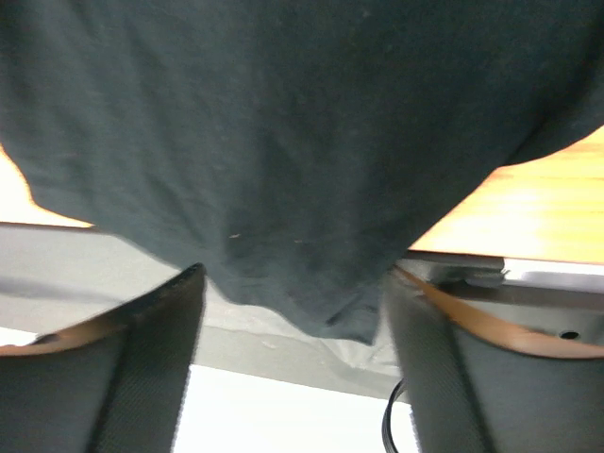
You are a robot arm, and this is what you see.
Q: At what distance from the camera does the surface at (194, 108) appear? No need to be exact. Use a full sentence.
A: In camera coordinates, the surface at (194, 108) has a depth of 119 mm.
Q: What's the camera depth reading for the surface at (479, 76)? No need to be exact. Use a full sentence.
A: The camera sees the surface at (479, 76) at a depth of 92 mm.
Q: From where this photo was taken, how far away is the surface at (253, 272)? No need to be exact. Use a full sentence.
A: The camera is separated from the surface at (253, 272) by 164 mm.
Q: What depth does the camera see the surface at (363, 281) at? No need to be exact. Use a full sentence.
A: From the look of it, the surface at (363, 281) is 149 mm from the camera.
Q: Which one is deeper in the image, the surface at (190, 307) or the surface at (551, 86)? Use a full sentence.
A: Of the two, the surface at (551, 86) and the surface at (190, 307), the farther is the surface at (190, 307).
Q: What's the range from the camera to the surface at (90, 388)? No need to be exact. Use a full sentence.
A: From where the picture was taken, the surface at (90, 388) is about 68 mm away.
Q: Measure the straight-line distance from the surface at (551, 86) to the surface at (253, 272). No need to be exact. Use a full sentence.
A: The distance from the surface at (551, 86) to the surface at (253, 272) is 124 mm.
